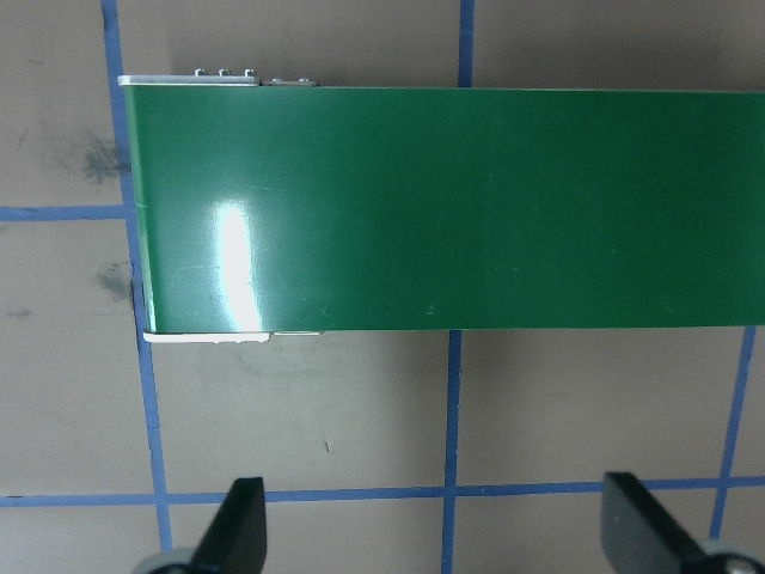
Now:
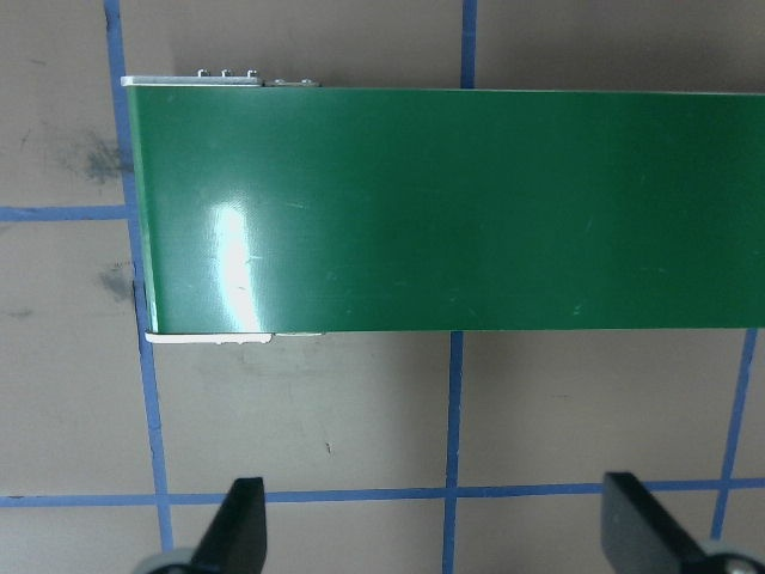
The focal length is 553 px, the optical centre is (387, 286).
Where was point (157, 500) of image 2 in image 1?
[156, 500]
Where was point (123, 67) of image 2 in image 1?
[121, 67]
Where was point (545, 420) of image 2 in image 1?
[544, 419]
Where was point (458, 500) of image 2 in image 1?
[457, 499]
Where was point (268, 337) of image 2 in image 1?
[266, 337]
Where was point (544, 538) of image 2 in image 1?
[543, 537]
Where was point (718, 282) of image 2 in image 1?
[717, 281]
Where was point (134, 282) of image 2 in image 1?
[132, 282]
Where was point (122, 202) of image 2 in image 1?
[120, 202]
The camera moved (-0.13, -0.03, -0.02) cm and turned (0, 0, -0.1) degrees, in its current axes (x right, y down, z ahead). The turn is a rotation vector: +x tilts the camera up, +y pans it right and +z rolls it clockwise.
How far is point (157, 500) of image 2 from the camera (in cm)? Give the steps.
Match in image 1: (156, 500)
Lens distortion: small
Corrected for the turn = (156, 500) rotated by (0, 0, 0.1) degrees = (156, 500)
Shift in x = 156 − 157 = -1 px, too small to triangulate
Depth by eye ≈ 45.6 cm
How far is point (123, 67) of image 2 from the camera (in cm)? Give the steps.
Match in image 1: (121, 67)
Lens distortion: small
Corrected for the turn = (121, 67) rotated by (0, 0, 0.1) degrees = (121, 67)
Shift in x = 121 − 123 = -2 px, too small to triangulate
Depth by eye ≈ 37.9 cm
